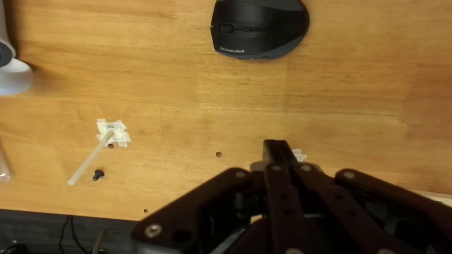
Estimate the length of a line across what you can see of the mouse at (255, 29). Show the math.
Physical size ≈ 10.4 cm
Edge pixels: (210, 29), (308, 29)
Size in the image = 308 − 210 = 98 px
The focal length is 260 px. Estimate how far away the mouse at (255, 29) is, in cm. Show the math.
Distance from the camera = focal length × physical size / size in the image = 260 × 10.4 / 98 = 27.6 cm
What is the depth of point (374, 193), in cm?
10.8
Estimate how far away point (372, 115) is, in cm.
32.5
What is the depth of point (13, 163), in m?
0.414
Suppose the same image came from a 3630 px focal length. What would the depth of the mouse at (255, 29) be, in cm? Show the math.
Distance from the camera = focal length × physical size / size in the image = 3630 × 10.4 / 98 = 385.2 cm
